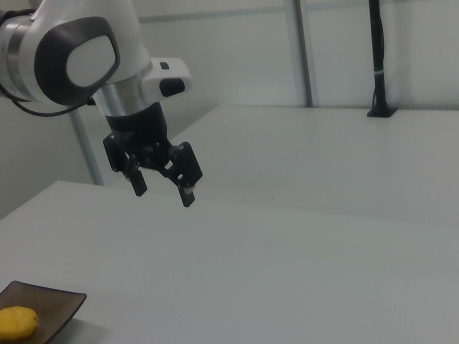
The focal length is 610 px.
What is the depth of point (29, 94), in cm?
68.4
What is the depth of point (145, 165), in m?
0.876
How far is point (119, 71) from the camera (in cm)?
74.3
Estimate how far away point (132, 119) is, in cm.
79.4
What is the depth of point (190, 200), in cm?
88.6
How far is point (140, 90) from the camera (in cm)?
76.9
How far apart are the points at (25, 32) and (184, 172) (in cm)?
27.2
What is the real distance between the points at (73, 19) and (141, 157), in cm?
23.9
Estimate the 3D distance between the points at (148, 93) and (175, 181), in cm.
13.9
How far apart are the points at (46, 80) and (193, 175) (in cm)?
25.7
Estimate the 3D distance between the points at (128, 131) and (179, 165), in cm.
8.2
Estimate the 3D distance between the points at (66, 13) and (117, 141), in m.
0.201
